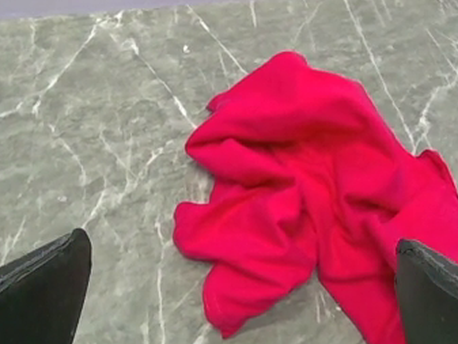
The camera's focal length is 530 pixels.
### Is the gripper to the left of the cloth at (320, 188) in the image? Answer yes or no.
Yes

### How far back from the lens is the cloth? Use a full sentence.
In this image, the depth of the cloth is roughly 462 millimetres.

